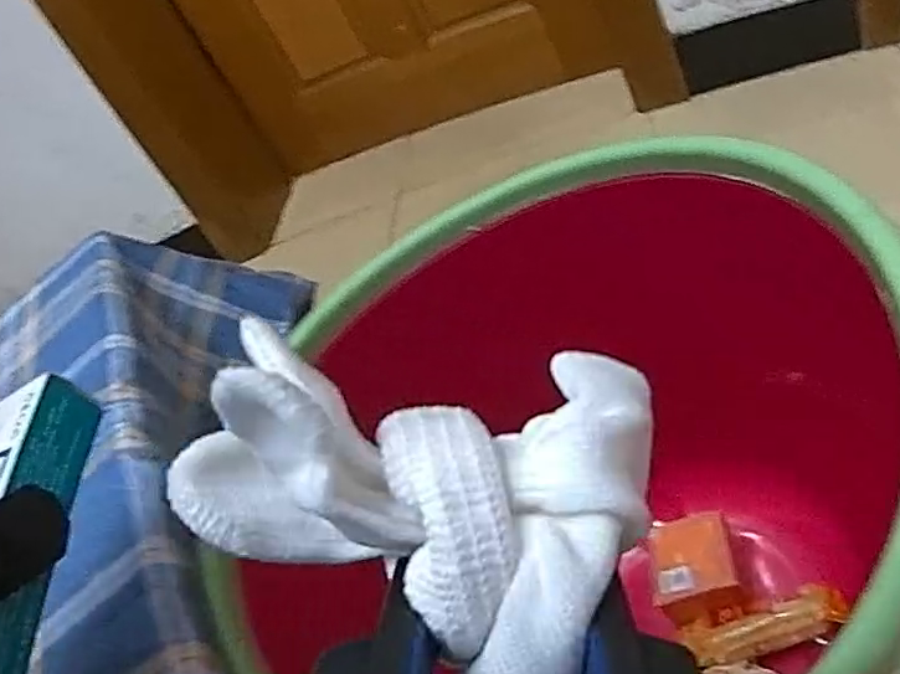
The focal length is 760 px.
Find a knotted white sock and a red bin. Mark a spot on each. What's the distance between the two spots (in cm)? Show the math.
Knotted white sock: at (499, 508), depth ~ 11.1 cm
Red bin: at (747, 322), depth ~ 29.5 cm
Difference across the image ~ 10.9 cm
Depth difference = 29.5 - 11.1 = 18.4 cm
Distance = sqrt(difference across the image**2 + depth difference**2) = sqrt(10.9**2 + 18.4**2) = 21.4 cm
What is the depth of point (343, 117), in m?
1.538
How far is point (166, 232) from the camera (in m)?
1.478
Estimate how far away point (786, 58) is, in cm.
118.8
